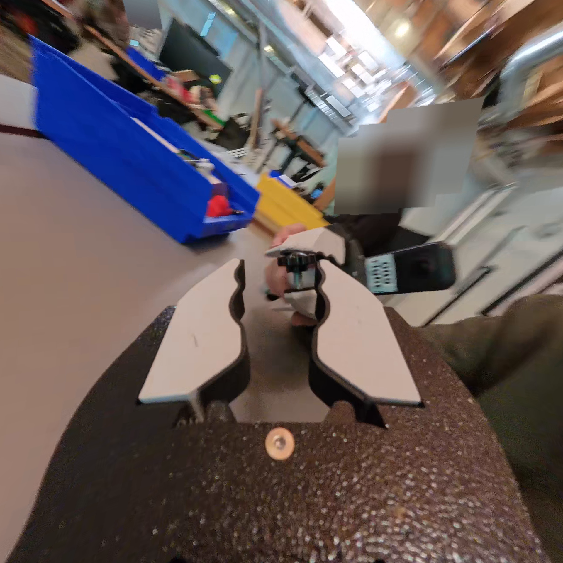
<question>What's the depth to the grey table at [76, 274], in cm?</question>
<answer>roughly 20 centimeters</answer>
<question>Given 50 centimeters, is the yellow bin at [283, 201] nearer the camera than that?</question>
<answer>no</answer>
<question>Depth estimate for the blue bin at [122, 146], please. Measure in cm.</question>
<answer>roughly 30 centimeters</answer>
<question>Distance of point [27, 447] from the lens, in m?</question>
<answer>roughly 0.11 meters</answer>
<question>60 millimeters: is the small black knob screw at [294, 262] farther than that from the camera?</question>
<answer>yes</answer>
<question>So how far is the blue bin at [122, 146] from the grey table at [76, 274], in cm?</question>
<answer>roughly 20 centimeters</answer>
